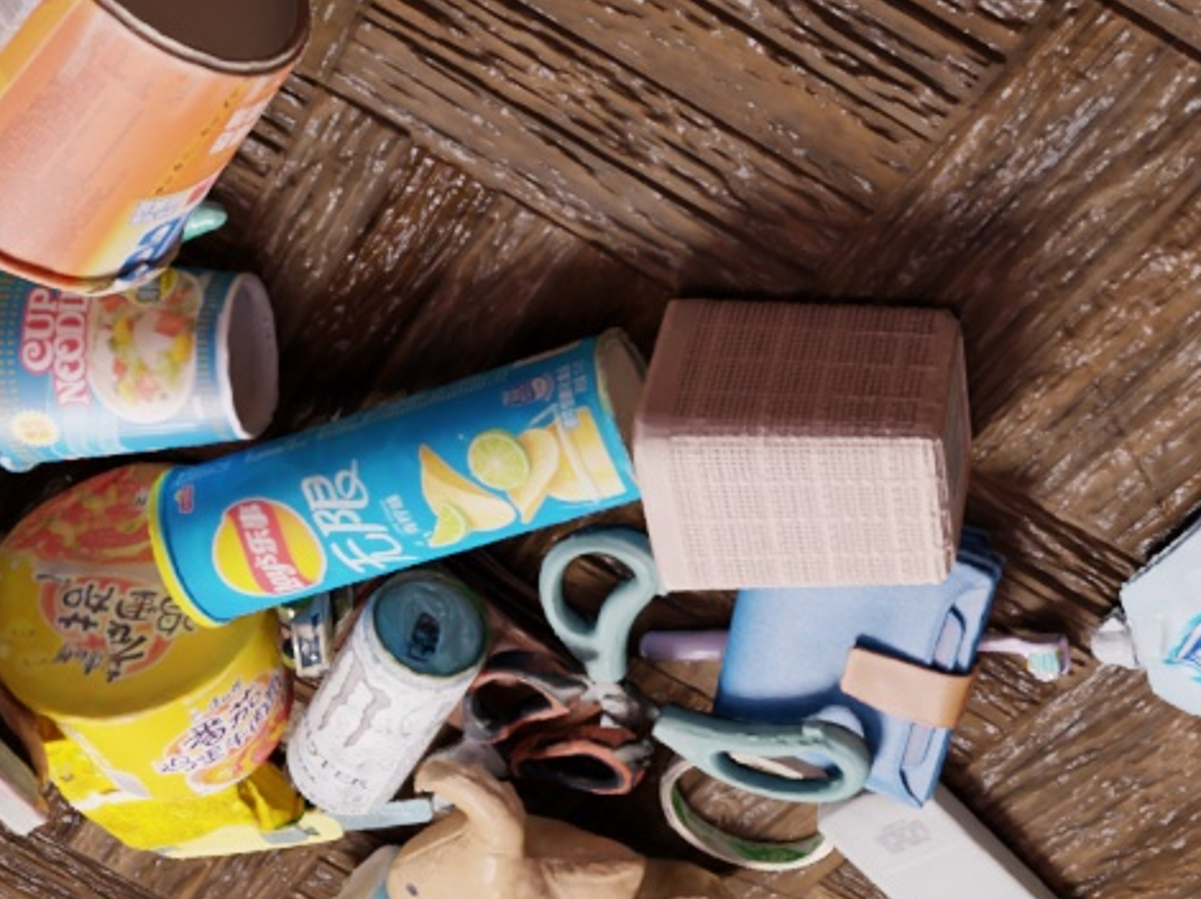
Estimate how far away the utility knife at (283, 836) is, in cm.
127.0
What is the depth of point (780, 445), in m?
0.85
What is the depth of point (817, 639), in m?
0.96
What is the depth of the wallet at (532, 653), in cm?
109.9
